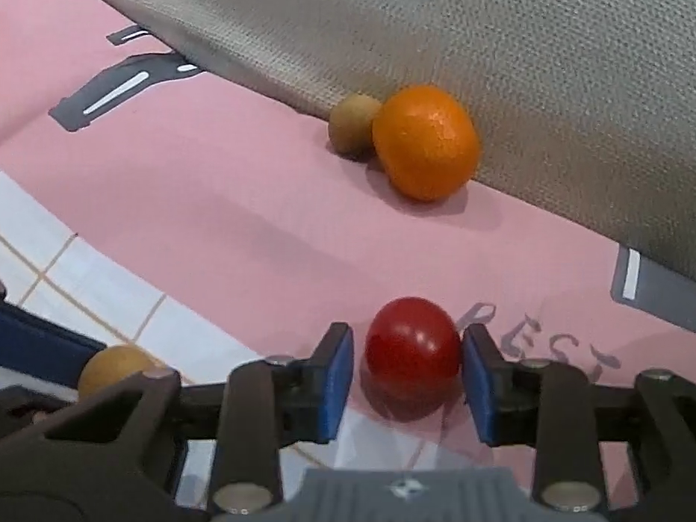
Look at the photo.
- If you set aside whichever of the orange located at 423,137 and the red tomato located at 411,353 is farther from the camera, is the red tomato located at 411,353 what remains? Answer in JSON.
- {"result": "yes"}
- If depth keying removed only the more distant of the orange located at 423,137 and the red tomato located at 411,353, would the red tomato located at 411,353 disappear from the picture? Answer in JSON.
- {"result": "no"}
